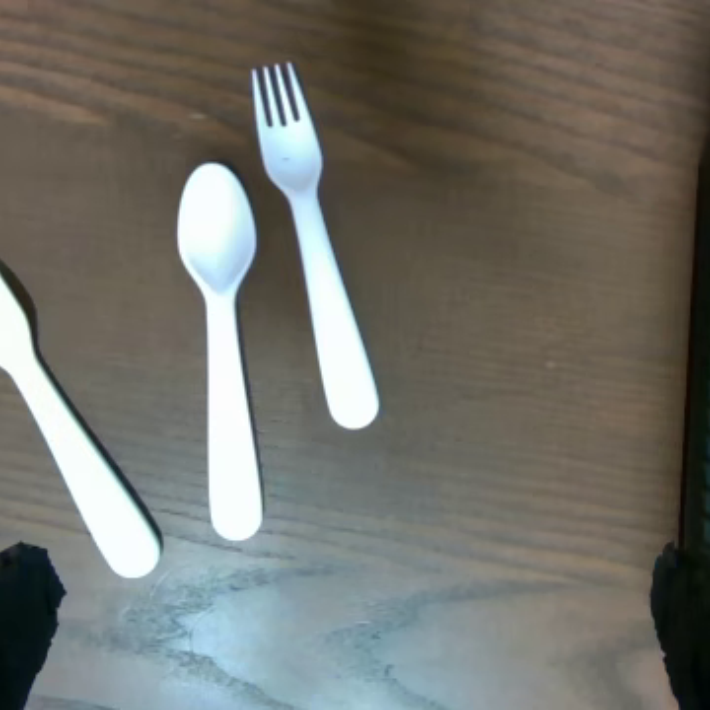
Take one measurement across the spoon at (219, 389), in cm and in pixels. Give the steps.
True size ≈ 16.1 cm
Opposite edges: (215, 164), (223, 537)
Apparent size = sqrt((223 - 215)^2 + (537 - 164)^2) = 373 px
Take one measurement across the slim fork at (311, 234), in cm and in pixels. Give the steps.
True size ≈ 16.5 cm
Opposite edges: (270, 67), (360, 427)
Apparent size = sqrt((360 - 270)^2 + (427 - 67)^2) = 371 px
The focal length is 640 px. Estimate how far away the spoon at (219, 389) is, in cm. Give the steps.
Distance = focal length * true size / apparent size = 640 * 16.1 / 373 = 27.6 cm
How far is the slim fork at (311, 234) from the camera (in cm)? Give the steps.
Distance = focal length * true size / apparent size = 640 * 16.5 / 371 = 28.5 cm
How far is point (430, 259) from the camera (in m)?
0.29
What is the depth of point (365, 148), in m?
0.29
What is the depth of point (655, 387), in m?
0.30
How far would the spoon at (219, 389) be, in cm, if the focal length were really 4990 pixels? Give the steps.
Distance = focal length * true size / apparent size = 4990 * 16.1 / 373 = 215.4 cm
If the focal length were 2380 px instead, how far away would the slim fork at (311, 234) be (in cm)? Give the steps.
Distance = focal length * true size / apparent size = 2380 * 16.5 / 371 = 105.8 cm
